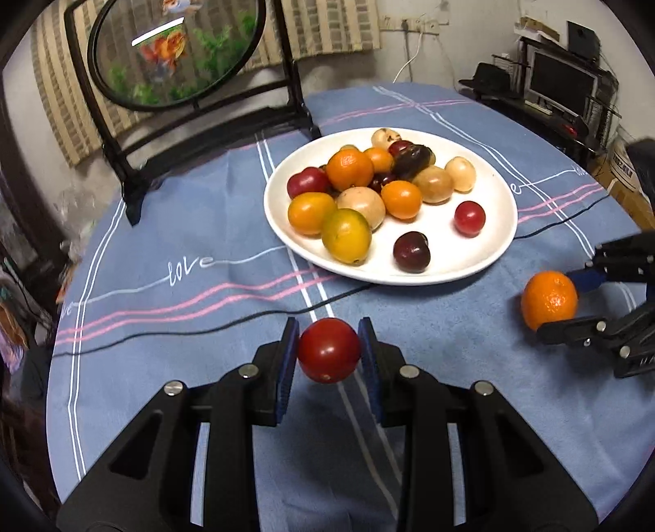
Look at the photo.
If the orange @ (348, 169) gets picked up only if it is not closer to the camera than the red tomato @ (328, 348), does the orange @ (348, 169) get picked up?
Yes
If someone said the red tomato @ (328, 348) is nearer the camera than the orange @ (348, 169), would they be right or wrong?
Right
